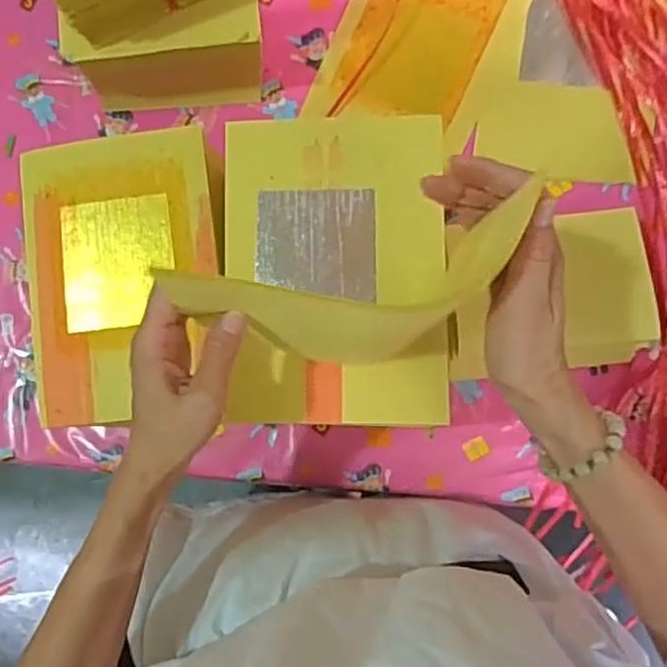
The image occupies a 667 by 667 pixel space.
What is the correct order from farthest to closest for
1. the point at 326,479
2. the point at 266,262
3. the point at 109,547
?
the point at 326,479 → the point at 266,262 → the point at 109,547

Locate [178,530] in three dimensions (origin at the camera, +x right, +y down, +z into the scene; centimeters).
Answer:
(-14.5, 18.1, 59.0)

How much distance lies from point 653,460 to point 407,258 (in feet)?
1.010

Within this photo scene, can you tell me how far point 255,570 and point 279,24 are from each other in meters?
0.524

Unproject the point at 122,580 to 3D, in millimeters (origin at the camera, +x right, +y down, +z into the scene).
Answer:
(-125, 145, 373)

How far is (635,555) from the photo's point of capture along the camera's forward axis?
376 mm

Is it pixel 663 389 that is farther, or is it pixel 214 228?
pixel 663 389

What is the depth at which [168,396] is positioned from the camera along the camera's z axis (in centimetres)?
37.6

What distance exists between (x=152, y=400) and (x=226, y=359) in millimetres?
50

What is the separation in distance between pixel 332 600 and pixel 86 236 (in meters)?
0.346

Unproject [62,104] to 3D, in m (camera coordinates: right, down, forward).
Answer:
(-0.280, -0.231, 0.659)

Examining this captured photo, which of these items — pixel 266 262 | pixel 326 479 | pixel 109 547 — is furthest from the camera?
pixel 326 479

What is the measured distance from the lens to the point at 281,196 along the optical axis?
50.2 centimetres

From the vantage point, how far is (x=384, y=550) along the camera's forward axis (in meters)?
0.455

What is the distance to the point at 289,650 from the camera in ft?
0.996

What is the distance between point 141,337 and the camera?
37.7 centimetres

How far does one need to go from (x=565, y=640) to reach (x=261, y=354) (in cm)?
25.8

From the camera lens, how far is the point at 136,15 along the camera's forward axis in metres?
0.532

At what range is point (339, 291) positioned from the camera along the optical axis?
0.500m

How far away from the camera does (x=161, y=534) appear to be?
573 millimetres

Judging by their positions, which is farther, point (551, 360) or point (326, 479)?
point (326, 479)

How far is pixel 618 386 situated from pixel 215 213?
15.54 inches

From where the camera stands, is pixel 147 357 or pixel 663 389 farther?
pixel 663 389
